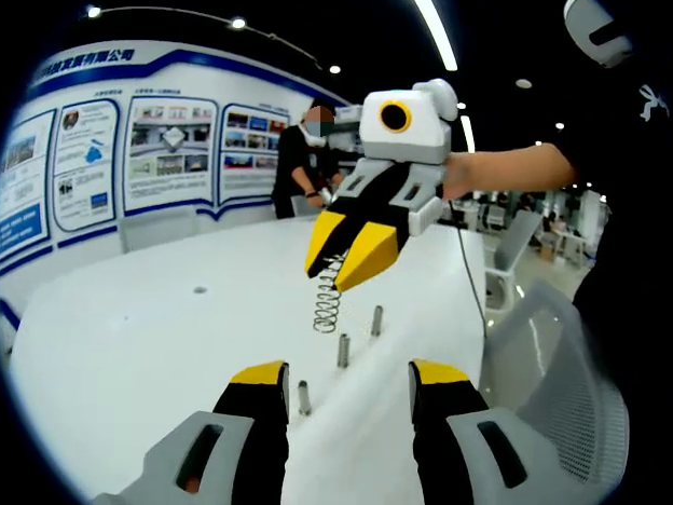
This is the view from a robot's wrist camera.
point (250, 210) depth (from camera)	2482 mm
more distant: point (205, 376) or point (352, 452)	Point (205, 376)
point (196, 137) range from camera	1681 mm
camera range to point (514, 162)	214 mm
depth reading for point (195, 128)	1636 mm
real distance point (205, 376) to point (195, 128)	2244 mm
point (420, 217) / point (352, 452) distance	242 mm
range to point (420, 217)	145 mm
